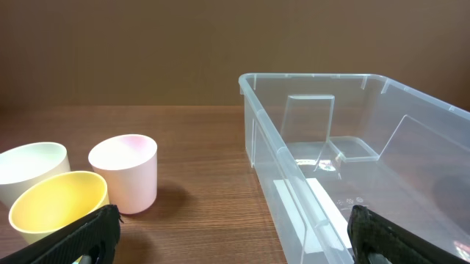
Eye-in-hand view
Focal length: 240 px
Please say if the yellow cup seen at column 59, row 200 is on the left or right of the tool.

Left

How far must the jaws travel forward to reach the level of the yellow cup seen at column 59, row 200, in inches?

Roughly 4.7 in

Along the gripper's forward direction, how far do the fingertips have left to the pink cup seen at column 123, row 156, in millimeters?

Roughly 202 mm

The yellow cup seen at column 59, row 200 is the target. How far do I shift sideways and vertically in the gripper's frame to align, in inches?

7.2 in left; 3.9 in down

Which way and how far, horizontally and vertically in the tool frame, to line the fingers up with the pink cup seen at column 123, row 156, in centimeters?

15.1 cm left; 9.7 cm down

